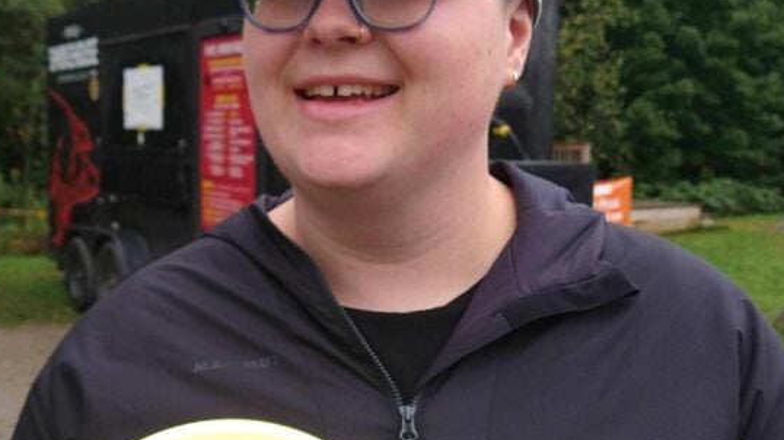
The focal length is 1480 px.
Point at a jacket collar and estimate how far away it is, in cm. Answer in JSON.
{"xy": [506, 290], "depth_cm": 84.0}
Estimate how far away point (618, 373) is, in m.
0.820
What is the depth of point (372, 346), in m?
0.855
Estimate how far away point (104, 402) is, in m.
0.833
